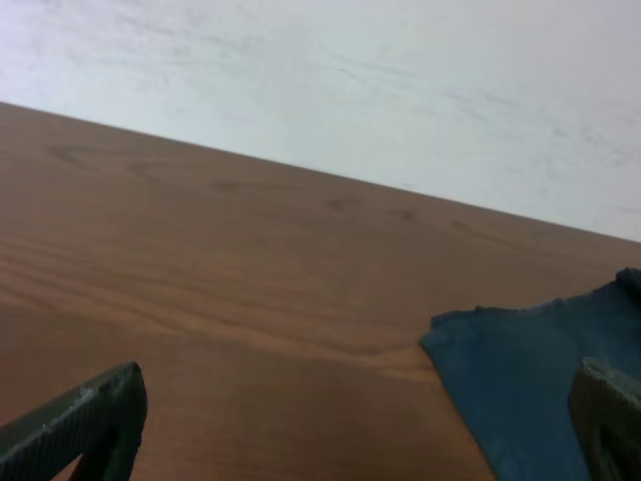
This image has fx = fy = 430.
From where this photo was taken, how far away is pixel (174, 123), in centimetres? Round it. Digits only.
59
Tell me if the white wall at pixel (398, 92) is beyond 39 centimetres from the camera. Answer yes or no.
yes
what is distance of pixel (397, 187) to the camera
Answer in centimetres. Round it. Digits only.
60
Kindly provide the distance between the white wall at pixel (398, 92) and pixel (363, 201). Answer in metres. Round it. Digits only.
0.14
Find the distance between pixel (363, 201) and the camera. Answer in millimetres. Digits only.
557
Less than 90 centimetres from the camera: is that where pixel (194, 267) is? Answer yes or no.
yes
